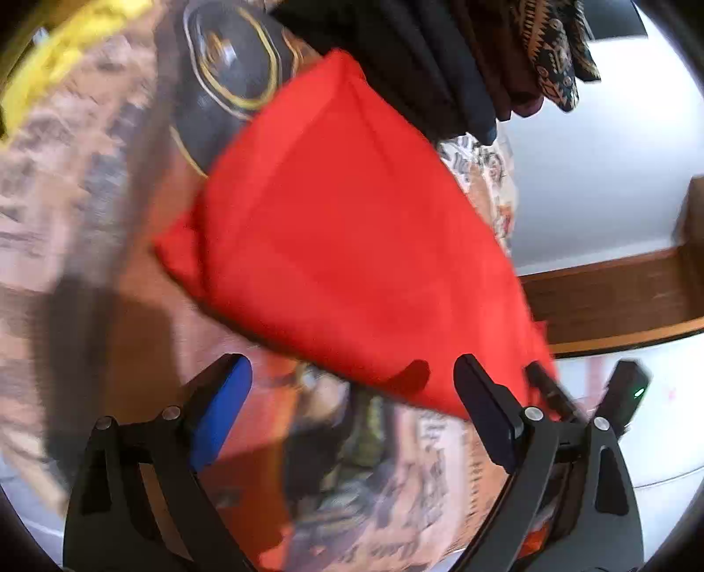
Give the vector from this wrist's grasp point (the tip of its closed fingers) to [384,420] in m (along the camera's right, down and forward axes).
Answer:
(0.018, 0.039, 0.001)

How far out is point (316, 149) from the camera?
0.397 feet

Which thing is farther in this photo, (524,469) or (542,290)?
(542,290)

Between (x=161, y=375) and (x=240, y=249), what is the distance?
2.37 inches

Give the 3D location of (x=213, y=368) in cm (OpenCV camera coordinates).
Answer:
(-5.2, 3.2, 8.8)

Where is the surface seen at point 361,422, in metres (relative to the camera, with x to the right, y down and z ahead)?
(0.005, 0.070, 0.125)

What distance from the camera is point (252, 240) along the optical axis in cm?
10.0

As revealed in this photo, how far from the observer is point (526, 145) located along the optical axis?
3.837ft

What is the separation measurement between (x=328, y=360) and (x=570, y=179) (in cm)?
188.6

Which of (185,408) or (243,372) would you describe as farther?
(243,372)

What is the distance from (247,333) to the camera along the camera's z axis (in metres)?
0.11

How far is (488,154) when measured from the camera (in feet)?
1.84

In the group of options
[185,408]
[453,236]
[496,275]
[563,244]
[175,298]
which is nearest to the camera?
[185,408]

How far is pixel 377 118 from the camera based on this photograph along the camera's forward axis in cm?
15.6

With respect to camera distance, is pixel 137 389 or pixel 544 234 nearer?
pixel 137 389

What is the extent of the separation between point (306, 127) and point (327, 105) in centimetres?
2.6

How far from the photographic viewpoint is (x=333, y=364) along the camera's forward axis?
0.12 meters

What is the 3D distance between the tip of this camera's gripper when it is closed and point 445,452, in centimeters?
9.5

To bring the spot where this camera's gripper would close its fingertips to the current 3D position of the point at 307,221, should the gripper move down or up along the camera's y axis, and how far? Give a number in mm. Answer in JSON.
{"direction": "up", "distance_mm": 62}

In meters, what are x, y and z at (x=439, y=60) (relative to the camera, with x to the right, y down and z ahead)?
(0.081, -0.207, 0.178)

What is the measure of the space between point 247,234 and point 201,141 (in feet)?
0.20

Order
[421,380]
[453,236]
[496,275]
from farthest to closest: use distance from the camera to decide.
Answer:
[496,275], [453,236], [421,380]

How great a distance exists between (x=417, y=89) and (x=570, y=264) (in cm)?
233.4

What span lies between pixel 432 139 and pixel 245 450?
346mm

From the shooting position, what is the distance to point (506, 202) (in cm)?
67.4

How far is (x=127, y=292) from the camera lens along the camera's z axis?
7.8 cm

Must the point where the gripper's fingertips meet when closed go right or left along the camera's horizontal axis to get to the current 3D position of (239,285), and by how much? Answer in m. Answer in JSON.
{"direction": "left", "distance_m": 0.042}
